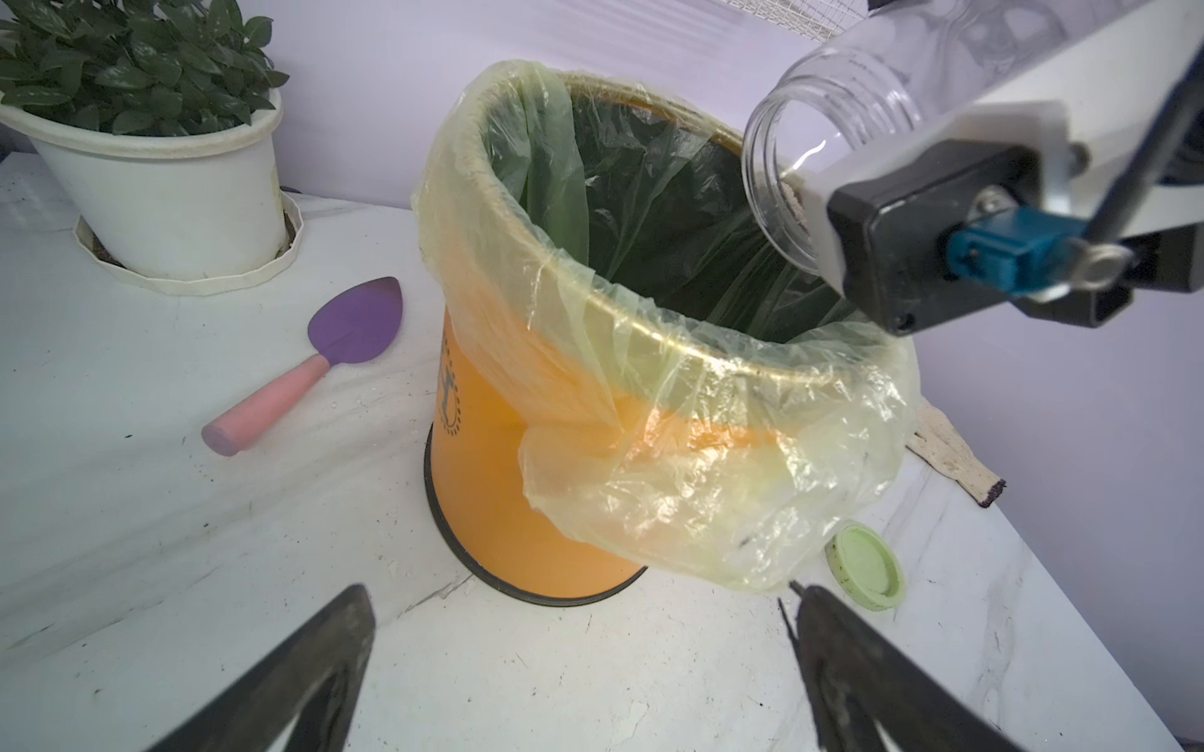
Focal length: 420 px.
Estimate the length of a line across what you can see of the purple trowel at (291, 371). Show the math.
True span ≈ 19.8 cm
Endpoints: (201, 434), (401, 295)
Span in the image = √((401 − 201)² + (434 − 295)²) = 244 px
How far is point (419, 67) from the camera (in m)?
0.460
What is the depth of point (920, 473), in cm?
56.8
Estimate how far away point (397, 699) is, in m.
0.262
